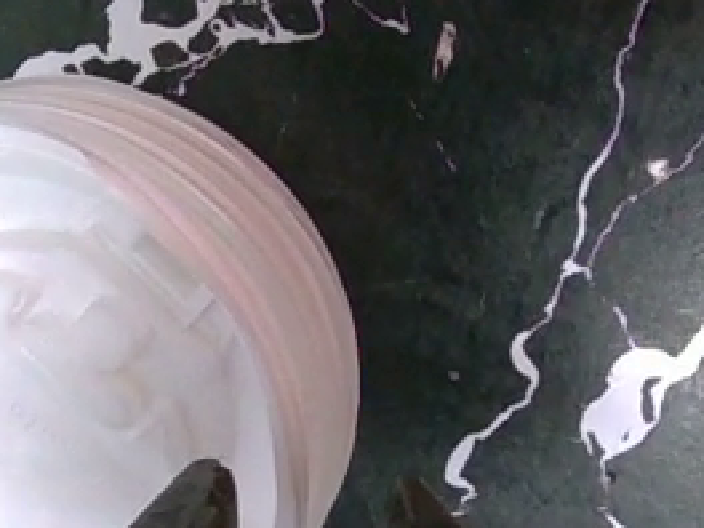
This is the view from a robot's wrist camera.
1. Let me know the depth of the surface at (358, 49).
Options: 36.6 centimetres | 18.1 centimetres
18.1 centimetres
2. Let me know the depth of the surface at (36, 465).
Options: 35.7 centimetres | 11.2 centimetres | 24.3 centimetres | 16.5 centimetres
16.5 centimetres
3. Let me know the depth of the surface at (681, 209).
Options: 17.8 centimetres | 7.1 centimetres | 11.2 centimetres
17.8 centimetres
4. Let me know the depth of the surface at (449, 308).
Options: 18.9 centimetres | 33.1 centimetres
18.9 centimetres
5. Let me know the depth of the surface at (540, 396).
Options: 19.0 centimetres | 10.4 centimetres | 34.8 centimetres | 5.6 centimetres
19.0 centimetres
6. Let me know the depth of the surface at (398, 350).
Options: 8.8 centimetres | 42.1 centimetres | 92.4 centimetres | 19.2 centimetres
19.2 centimetres
